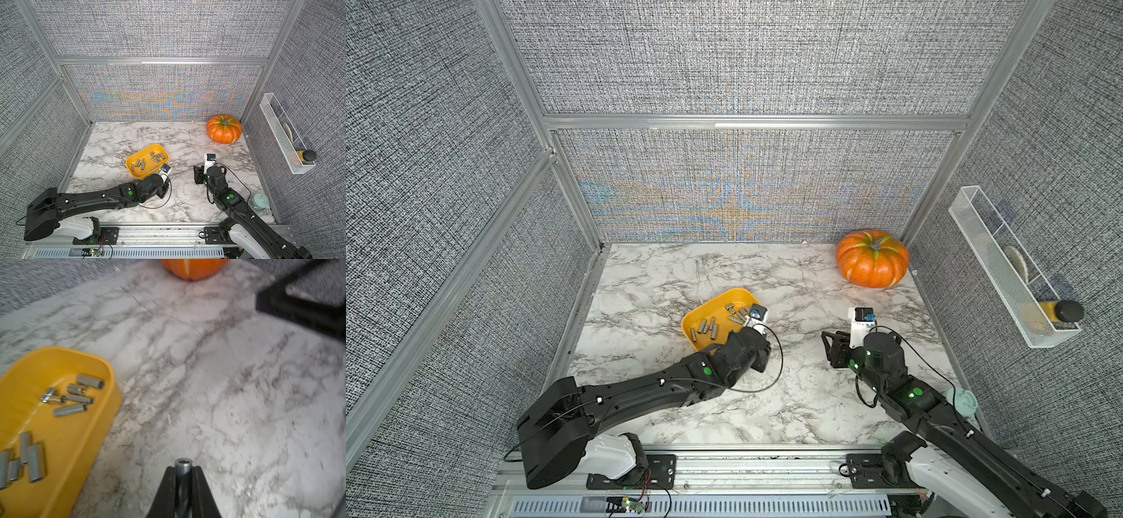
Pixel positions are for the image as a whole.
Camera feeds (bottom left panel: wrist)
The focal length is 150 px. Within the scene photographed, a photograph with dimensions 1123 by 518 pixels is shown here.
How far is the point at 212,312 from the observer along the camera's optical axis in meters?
0.34

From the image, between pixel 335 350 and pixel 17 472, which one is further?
pixel 335 350

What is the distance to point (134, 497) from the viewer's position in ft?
0.64

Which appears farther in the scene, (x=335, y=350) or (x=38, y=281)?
(x=38, y=281)

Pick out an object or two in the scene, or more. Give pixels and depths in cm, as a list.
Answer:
- socket (183, 464): 8.2 cm
- box (47, 367): 25.5 cm

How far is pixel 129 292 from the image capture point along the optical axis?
38.0 centimetres

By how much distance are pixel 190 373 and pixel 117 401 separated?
0.13 m

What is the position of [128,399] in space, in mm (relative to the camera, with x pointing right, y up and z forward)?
(-75, -18, 256)

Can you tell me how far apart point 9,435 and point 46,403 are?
59 millimetres

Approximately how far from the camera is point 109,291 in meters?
0.38

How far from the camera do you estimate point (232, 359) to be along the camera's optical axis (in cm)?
28.1

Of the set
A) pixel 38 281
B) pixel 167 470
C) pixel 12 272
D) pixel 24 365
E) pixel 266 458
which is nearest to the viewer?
pixel 167 470

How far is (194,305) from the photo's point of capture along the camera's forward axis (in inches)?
13.82

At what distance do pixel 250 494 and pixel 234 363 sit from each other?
0.660ft

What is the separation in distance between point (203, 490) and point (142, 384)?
0.718 feet

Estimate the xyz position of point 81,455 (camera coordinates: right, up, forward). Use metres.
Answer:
(-0.108, -0.075, 0.178)

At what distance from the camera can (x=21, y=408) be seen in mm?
241

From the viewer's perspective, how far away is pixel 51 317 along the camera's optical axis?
34.9 cm
